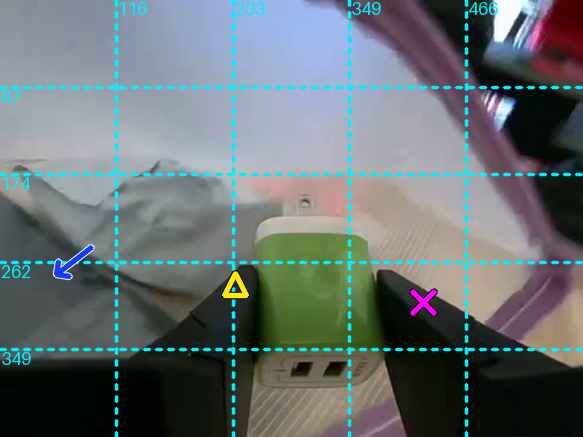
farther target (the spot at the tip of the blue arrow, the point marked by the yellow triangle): The spot at the tip of the blue arrow
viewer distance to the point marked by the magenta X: 3 inches
